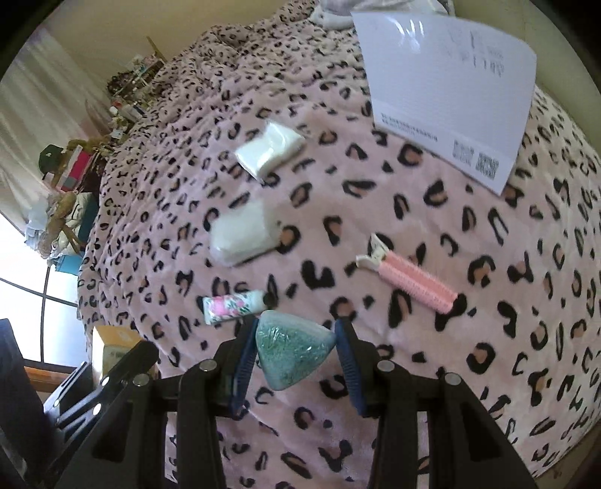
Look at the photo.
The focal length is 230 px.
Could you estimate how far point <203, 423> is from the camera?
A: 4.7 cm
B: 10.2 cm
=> A
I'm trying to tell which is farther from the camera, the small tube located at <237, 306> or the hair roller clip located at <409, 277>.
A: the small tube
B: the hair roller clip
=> A
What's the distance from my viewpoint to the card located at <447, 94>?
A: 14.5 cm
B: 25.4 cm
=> A
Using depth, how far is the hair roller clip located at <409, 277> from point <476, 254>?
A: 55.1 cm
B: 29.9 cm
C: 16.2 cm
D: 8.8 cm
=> D
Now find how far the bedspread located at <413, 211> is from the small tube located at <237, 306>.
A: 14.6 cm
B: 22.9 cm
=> B
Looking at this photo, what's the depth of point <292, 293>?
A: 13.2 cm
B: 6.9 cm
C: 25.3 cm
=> C
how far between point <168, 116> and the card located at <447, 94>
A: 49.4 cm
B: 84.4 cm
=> B
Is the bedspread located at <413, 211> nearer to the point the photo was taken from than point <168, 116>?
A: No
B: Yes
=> B
